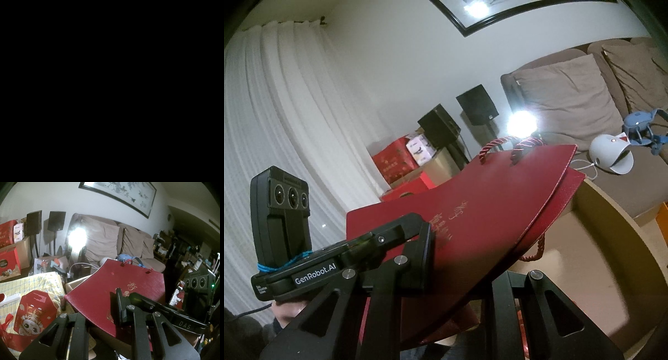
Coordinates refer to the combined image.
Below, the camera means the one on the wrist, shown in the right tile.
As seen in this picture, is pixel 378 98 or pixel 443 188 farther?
pixel 378 98

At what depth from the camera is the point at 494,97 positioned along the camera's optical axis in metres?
1.05

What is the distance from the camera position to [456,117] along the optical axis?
1.21 metres

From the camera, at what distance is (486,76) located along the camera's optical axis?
982mm

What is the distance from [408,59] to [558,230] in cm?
140.1

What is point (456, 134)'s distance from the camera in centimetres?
99.0

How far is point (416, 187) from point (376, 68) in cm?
108.2

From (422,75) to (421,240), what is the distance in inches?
51.64

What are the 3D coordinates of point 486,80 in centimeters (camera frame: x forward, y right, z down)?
(100.2, 31.2, -70.0)

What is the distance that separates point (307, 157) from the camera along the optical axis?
64.1cm

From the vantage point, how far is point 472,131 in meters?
1.23

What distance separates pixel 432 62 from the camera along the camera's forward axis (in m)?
1.03

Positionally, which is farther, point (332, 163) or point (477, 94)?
point (477, 94)

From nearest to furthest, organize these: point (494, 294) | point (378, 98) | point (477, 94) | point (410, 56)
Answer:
point (494, 294) → point (477, 94) → point (410, 56) → point (378, 98)

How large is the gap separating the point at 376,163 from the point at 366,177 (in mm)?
131

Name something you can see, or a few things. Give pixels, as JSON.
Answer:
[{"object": "open cardboard box", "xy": [626, 218]}]

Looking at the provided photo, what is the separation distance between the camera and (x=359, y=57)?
1.10m

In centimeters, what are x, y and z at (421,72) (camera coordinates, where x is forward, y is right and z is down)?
(108.5, -15.2, -82.8)
